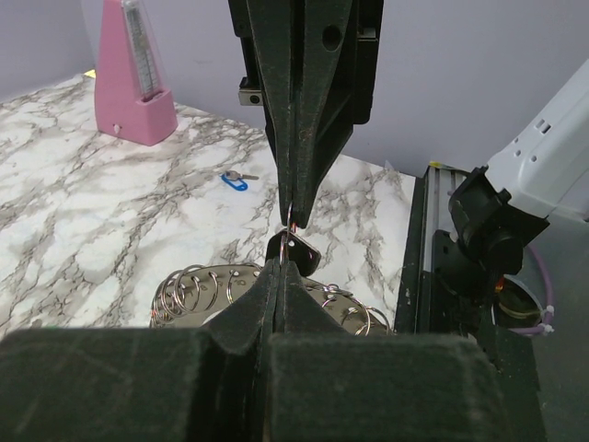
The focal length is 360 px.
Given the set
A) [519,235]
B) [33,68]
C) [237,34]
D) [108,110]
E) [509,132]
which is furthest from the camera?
[33,68]

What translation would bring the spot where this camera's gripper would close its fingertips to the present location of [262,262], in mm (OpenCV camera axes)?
(-35, 26, 283)

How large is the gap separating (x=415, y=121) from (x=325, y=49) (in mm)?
550

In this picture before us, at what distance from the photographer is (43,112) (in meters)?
0.61

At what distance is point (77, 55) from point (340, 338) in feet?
3.02

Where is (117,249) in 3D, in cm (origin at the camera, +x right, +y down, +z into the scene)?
(-20.5, 2.7, 41.0)

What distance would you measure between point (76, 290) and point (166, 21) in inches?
21.75

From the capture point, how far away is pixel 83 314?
34.3 centimetres

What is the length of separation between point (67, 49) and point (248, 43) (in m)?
0.73

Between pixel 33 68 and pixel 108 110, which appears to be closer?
pixel 108 110

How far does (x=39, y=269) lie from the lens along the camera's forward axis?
372 mm

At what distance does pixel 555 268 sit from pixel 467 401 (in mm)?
602

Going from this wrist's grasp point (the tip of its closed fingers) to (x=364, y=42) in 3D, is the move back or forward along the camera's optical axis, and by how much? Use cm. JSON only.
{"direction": "forward", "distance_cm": 2.5}

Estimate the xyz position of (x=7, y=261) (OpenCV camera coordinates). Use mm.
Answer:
(-303, 37, 373)

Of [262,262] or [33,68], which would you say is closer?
[262,262]

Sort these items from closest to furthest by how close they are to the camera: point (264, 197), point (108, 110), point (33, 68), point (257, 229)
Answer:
1. point (257, 229)
2. point (264, 197)
3. point (108, 110)
4. point (33, 68)

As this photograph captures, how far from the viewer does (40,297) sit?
34.8 cm

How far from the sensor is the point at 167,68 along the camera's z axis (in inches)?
28.81

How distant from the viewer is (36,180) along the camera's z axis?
0.47m

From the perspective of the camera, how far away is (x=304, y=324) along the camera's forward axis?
83 millimetres

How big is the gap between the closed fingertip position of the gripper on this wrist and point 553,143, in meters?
0.29

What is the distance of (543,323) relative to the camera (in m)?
0.42

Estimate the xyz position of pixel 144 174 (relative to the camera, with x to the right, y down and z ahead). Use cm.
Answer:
(-22.3, -7.4, 52.3)

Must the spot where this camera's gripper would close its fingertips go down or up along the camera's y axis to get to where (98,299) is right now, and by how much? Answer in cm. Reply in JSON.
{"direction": "down", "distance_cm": 5.6}

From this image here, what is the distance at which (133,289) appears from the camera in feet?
1.22

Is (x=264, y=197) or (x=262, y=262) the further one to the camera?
(x=264, y=197)

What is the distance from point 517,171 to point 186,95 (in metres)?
0.65
